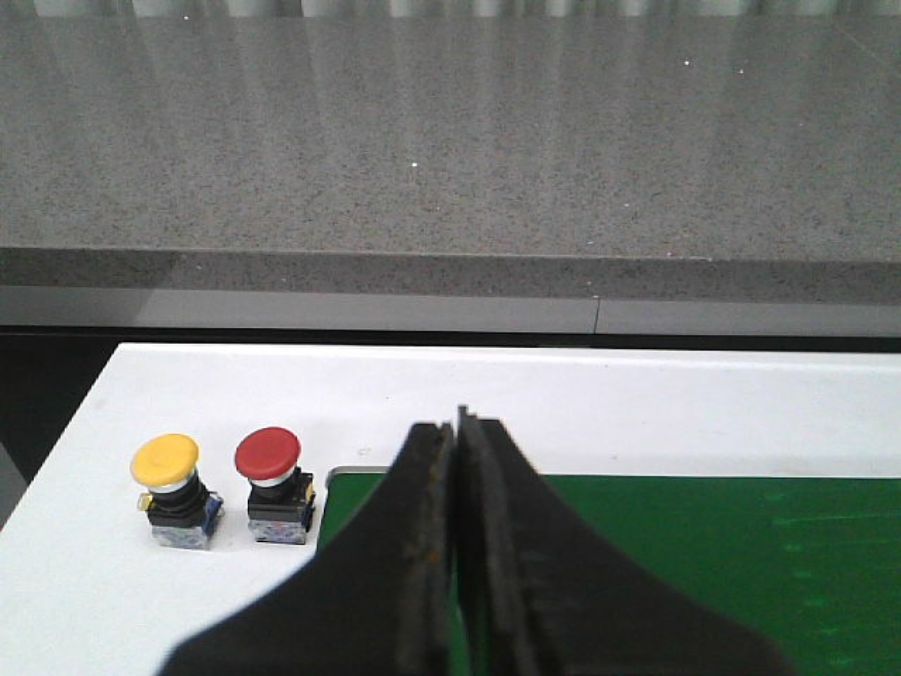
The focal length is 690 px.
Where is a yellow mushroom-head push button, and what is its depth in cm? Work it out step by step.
Pixel: (183, 510)
Edges: (142, 509), (201, 483)
Apparent span = sqrt((201 - 142)^2 + (509 - 483)^2) = 64 px
Real span ≈ 4.0 cm
Depth = focal length * real span / apparent span = 690 * 4.0 / 64 = 43.1 cm
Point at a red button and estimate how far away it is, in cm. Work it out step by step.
Pixel: (268, 454)
Edges: (235, 453), (299, 453)
Apparent span = 299 - 235 = 64 px
Real span ≈ 3.8 cm
Depth = focal length * real span / apparent span = 690 * 3.8 / 64 = 41.0 cm
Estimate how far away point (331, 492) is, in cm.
40.4
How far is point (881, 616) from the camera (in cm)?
33.0
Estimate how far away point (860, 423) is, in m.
0.519
